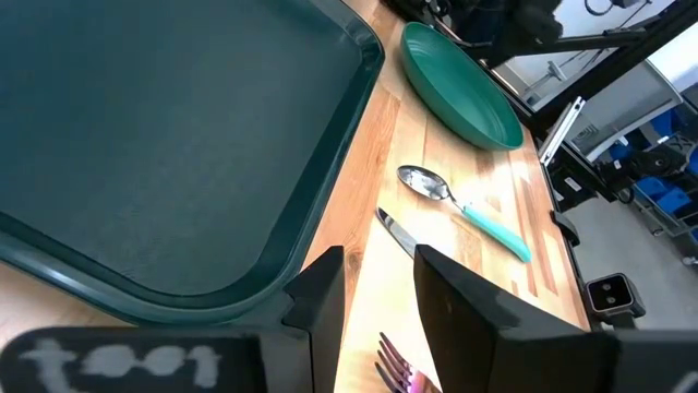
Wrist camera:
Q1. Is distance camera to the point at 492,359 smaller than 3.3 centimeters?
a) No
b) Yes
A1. a

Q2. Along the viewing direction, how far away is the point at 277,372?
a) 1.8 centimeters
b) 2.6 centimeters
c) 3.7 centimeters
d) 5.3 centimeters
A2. c

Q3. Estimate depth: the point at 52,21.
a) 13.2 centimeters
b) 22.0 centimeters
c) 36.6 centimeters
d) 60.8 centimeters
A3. b

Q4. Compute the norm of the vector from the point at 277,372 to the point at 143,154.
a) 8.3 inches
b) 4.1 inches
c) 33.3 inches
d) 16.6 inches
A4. a

